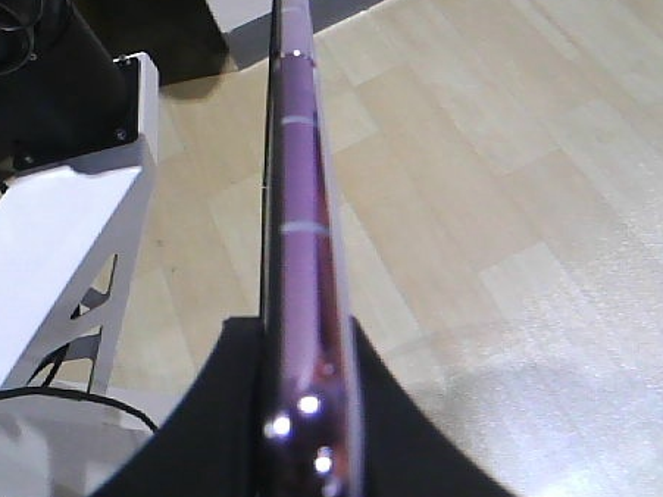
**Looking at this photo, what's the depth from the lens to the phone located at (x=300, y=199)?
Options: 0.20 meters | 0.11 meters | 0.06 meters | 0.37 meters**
0.11 meters

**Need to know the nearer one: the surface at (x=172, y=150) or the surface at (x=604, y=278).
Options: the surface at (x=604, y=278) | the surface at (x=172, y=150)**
the surface at (x=604, y=278)

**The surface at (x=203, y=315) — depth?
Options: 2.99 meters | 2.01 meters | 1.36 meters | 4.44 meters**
1.36 meters

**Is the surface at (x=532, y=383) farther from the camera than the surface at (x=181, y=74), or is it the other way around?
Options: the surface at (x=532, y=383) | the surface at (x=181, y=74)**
the surface at (x=181, y=74)

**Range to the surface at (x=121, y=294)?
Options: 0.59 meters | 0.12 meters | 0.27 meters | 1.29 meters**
0.59 meters

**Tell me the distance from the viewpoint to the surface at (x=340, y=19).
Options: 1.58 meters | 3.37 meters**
1.58 meters

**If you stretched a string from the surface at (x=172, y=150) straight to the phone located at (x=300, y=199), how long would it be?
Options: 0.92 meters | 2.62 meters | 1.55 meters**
1.55 meters

